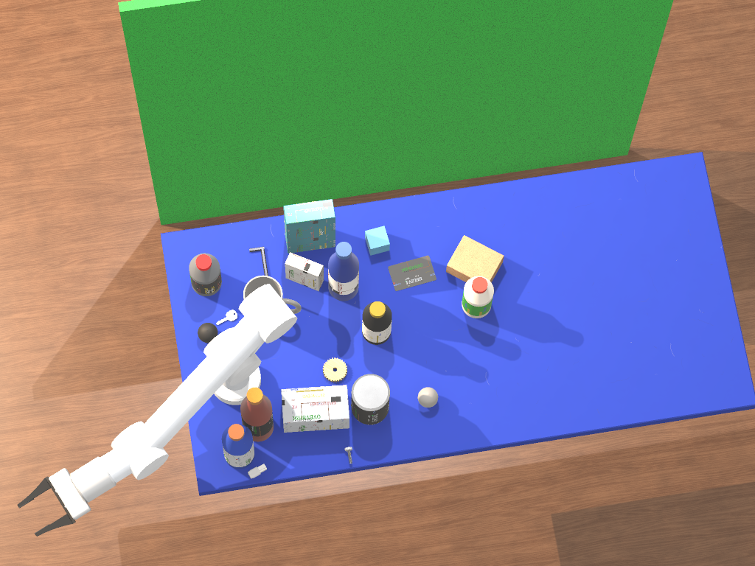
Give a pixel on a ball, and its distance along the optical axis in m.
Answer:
[428, 397], 5.060 m

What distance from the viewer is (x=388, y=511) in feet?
19.545

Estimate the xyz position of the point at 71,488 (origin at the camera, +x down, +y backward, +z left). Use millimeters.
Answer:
(388, -4909, 577)

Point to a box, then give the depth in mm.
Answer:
(474, 261), 5144 mm

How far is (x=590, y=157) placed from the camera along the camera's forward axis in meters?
6.208

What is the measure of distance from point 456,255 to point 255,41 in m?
0.593

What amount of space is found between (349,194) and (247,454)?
134.0cm

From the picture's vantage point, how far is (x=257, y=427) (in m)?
4.968

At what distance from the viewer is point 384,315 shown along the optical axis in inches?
197.63

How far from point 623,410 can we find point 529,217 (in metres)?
0.435

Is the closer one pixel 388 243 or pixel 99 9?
pixel 388 243

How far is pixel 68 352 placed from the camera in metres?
6.063

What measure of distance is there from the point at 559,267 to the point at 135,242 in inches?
52.85

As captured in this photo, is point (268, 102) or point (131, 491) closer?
point (268, 102)

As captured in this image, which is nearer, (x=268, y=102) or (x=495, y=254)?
(x=495, y=254)

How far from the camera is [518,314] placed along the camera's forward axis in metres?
5.156

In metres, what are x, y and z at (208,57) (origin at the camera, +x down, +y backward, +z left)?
(-0.455, -5.269, 0.342)

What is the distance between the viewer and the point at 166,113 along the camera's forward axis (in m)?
5.510

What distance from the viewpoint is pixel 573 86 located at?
18.874 ft
